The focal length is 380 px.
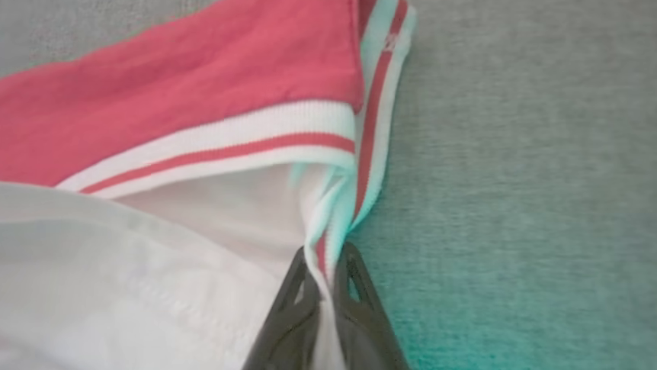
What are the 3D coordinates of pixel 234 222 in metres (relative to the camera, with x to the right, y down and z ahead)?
(-0.028, 0.011, 0.110)

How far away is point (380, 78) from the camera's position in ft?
0.393

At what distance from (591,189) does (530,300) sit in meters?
0.036

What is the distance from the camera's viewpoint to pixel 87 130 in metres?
0.131

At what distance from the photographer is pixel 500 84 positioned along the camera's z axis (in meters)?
0.121

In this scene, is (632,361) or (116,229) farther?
(116,229)

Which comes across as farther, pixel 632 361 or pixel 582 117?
pixel 582 117

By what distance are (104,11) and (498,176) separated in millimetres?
167

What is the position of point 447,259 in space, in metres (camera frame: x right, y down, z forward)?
(0.033, 0.021, 0.104)

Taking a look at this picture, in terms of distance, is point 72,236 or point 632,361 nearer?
point 632,361

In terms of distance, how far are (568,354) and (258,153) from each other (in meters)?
0.095

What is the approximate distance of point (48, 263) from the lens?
112 mm

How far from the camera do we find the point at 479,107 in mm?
119

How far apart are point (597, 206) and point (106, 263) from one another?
14.2 centimetres

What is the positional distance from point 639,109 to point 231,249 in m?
0.126

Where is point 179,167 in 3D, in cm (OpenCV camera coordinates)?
(-4.3, -0.5, 10.9)

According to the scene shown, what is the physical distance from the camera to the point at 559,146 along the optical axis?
0.111m

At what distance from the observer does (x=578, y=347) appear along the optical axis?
3.60 inches

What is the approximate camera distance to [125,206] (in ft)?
0.366

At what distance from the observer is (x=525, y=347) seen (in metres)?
0.093

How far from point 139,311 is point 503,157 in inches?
4.54
